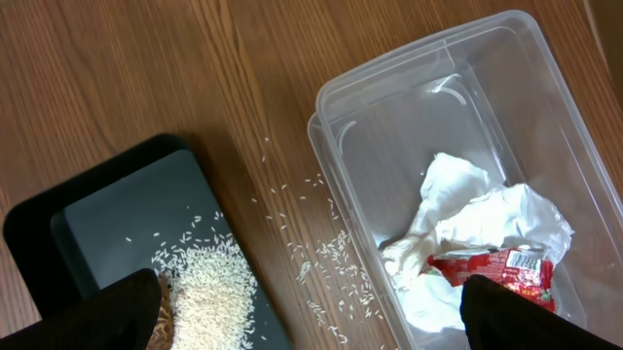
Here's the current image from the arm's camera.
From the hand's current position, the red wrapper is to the right.
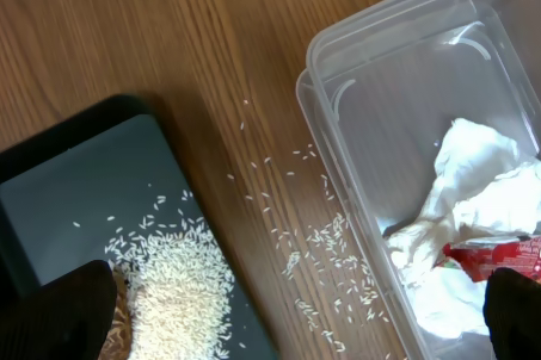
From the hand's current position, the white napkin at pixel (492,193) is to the right.
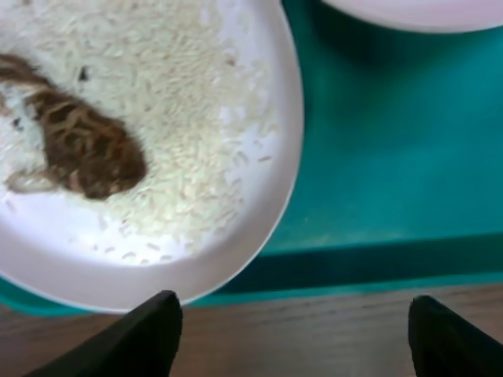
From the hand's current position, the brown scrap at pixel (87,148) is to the left.
